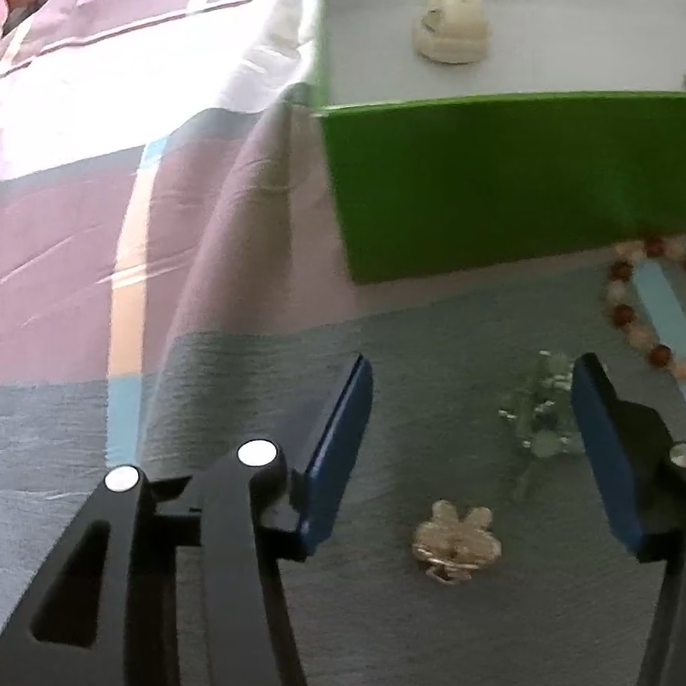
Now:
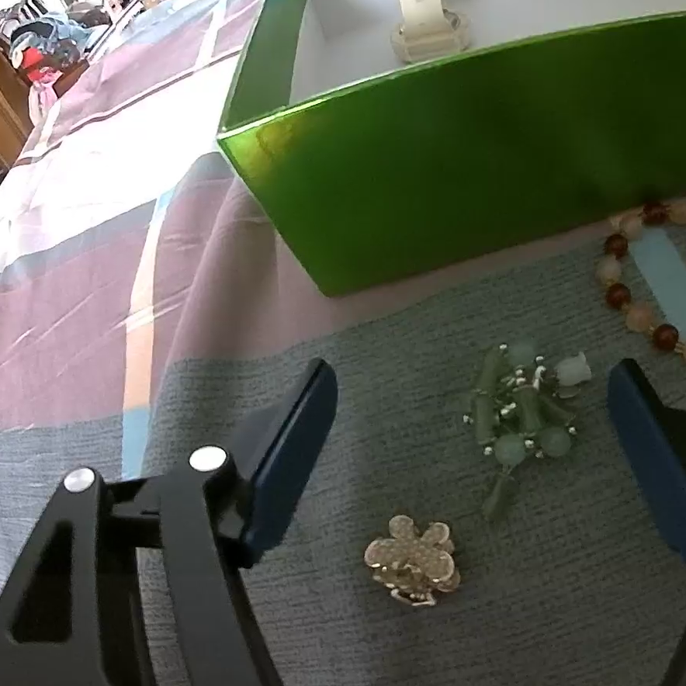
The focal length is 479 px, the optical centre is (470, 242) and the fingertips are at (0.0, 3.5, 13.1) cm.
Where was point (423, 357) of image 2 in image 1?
[453, 353]
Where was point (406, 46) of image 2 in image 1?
[432, 41]
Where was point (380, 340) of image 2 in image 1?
[409, 332]
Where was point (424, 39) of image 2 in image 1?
[455, 39]
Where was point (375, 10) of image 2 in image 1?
out of view
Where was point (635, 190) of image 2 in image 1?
[635, 224]
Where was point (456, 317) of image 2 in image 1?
[484, 318]
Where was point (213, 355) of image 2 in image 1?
[227, 329]
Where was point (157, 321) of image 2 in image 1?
[150, 282]
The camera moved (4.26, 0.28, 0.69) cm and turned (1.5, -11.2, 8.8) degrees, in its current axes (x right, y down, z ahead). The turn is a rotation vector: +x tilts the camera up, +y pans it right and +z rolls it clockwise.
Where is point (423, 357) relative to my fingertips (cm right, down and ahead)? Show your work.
Match in image 1: (453, 353)
Lens distortion: small
Without the rotation = (453, 353) rotated by (-1.5, 11.2, -8.8) degrees = (566, 362)
Parallax in x = 566 - 423 = 143 px
Pixels from centre = 566 - 470 = 96 px
Depth = (focal length × move right - pixels from centre × move ahead) / parallax = (479 × 4.26 - 96 × 0.69) / 143 = (2040.54 - 66.24) / 143 = 1974.3 / 143 = 13.8 cm
Right of the camera = (x - centre x) × depth / focal length = (423 - 470) × 13.8 / 479 = -1.4 cm
Down from the camera = (y - centre y) × depth / focal length = (357 - 242) × 13.8 / 479 = 3.3 cm
Offset = (right, down, depth) - fingertips = (-1.4, 3.3, 13.8) - (0.0, 3.5, 13.1) = (-1.4, -0.2, 0.7) cm
Would the fingertips close on that exact spot? maybe
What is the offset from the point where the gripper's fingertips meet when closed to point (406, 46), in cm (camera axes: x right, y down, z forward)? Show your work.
Match in image 1: (432, 41)
Lens distortion: noticeable, but triangulation still works here
Without the rotation = (432, 41) rotated by (-1.5, 11.2, -8.8) degrees = (496, 57)
Parallax in x = 496 - 406 = 90 px
Pixels from centre = 496 - 470 = 26 px
Depth = (focal length × move right - pixels from centre × move ahead) / parallax = (479 × 4.26 - 26 × 0.69) / 90 = (2040.54 - 17.94) / 90 = 2022.6 / 90 = 22.5 cm
Right of the camera ≈ -3.2 cm
Down from the camera ≈ -9.8 cm
Offset = (right, down, depth) - fingertips = (-3.2, -9.8, 22.5) - (0.0, 3.5, 13.1) = (-3.2, -13.3, 9.4) cm
Would the fingertips close on that exact spot? no
